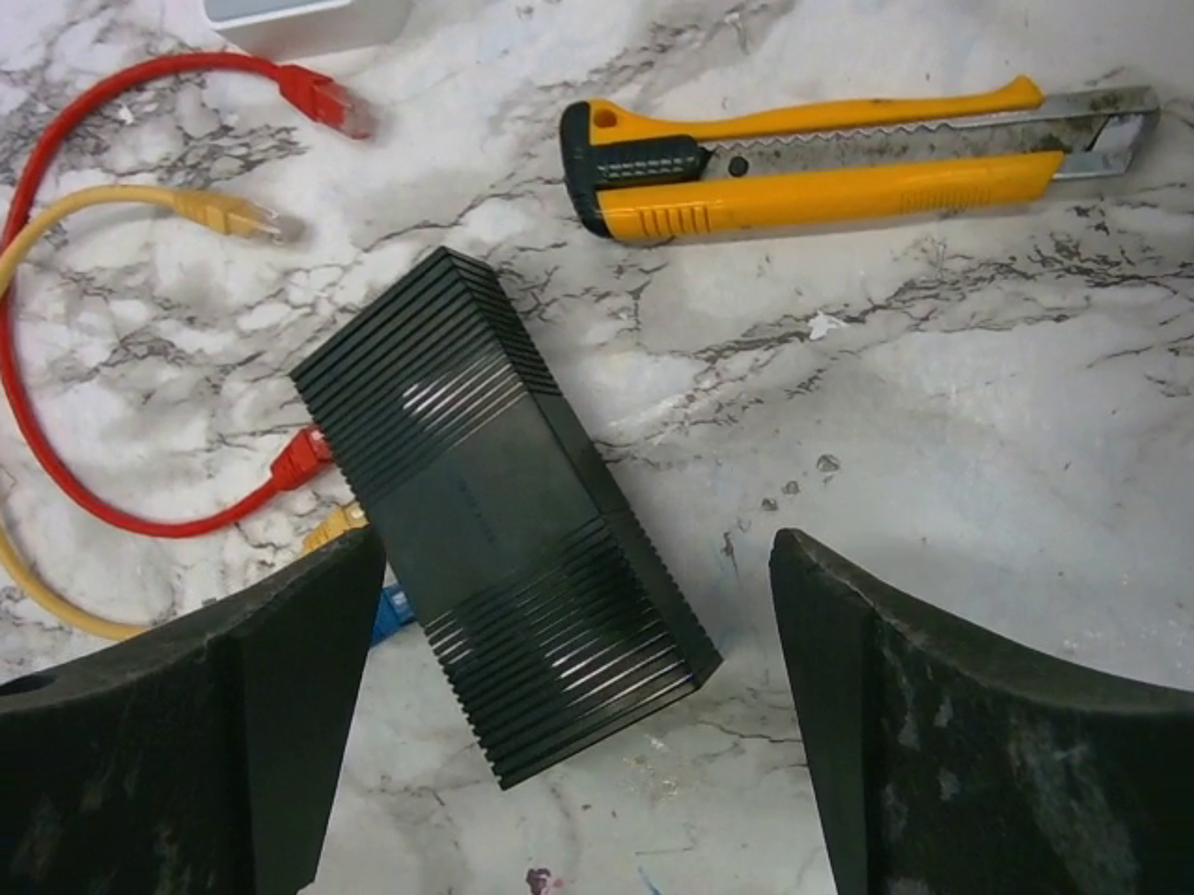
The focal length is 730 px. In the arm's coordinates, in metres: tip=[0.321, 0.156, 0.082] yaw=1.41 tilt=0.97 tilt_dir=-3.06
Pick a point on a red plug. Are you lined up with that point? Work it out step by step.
Red plug: pixel (329, 103)
Spot straight below the gripper: (650, 534)
Gap right in the image ~ -0.105 m
Gap up in the image ~ 0.141 m
Image right, in the arm's axes = (cos(yaw), sin(yaw)) = (cos(1.41), sin(1.41)) = (0.160, 0.987)
Image up, in the arm's axes = (-sin(yaw), cos(yaw)) = (-0.987, 0.160)
Move = gap right * image right + gap up * image up = -0.105 * (0.160, 0.987) + 0.141 * (-0.987, 0.160) = (-0.156, -0.081) m
Goal = tip + move = (0.321, 0.156) + (-0.156, -0.081) = (0.165, 0.075) m
Length of the move = sqrt((-0.156)**2 + (-0.081)**2) = 0.176 m
Lined up (within 0.02 m)? 0.176 >= 0.02, so no
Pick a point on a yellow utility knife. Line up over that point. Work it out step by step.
Yellow utility knife: pixel (648, 178)
Spot straight below the gripper: (650, 534)
Gap right in the image ~ 0.004 m
Gap up in the image ~ 0.096 m
Image right, in the arm's axes = (cos(yaw), sin(yaw)) = (cos(1.41), sin(1.41)) = (0.160, 0.987)
Image up, in the arm's axes = (-sin(yaw), cos(yaw)) = (-0.987, 0.160)
Move = gap right * image right + gap up * image up = 0.004 * (0.160, 0.987) + 0.096 * (-0.987, 0.160) = (-0.094, 0.019) m
Goal = tip + move = (0.321, 0.156) + (-0.094, 0.019) = (0.227, 0.175) m
Length of the move = sqrt((-0.094)**2 + 0.019**2) = 0.096 m
Already lined up (within 0.02 m)? 0.096 >= 0.02, so no
